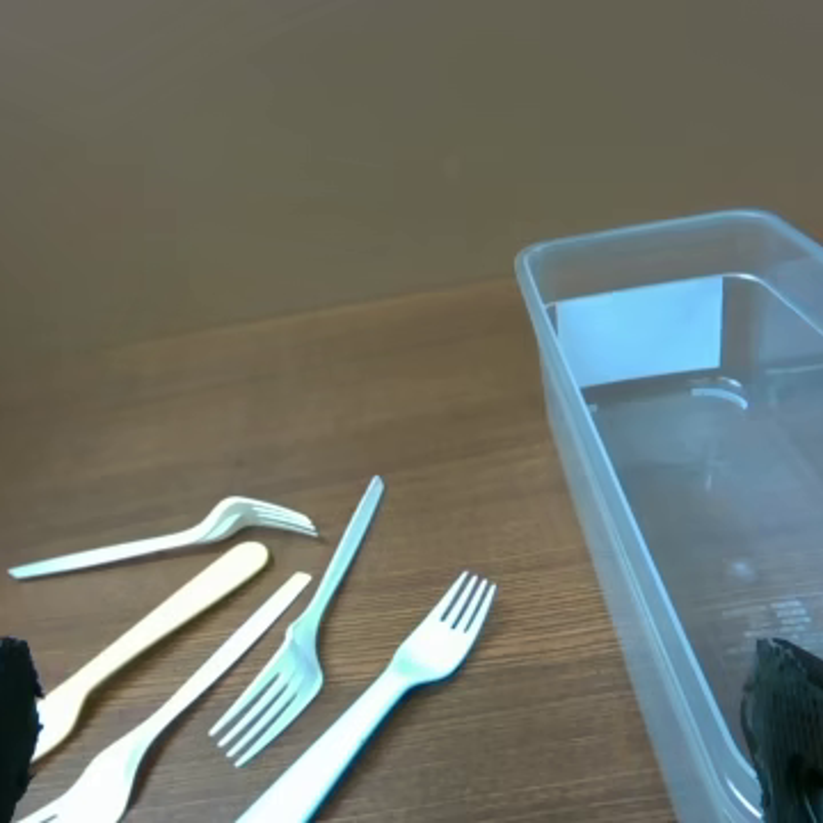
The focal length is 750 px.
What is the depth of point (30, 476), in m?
0.481
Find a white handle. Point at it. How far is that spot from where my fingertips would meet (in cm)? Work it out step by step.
Where the fingertips would meet: pixel (387, 676), depth ≈ 9.5 cm
White handle: pixel (234, 570), depth ≈ 36.4 cm
Forward = object depth − fingertip depth = 36.4 − 9.5 = 26.9 cm
Right of the fingertips ≈ -7.8 cm
Down from the fingertips ≈ 4.3 cm
Total distance = √(forward² + right² + down²) = √(26.9² + (-7.8)² + 4.3²) = 28.3 cm
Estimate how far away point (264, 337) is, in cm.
59.8
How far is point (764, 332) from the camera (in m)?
0.393
